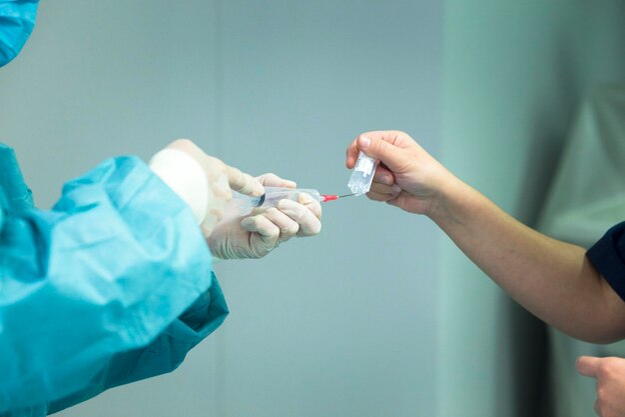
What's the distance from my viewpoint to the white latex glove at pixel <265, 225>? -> 1.18 metres.
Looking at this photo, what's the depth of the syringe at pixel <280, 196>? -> 1.22 metres.
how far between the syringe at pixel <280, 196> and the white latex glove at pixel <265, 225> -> 0.06 metres.
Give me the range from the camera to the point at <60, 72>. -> 1.42 metres.
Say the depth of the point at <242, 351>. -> 1.54 metres.
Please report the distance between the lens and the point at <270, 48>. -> 1.49 metres.
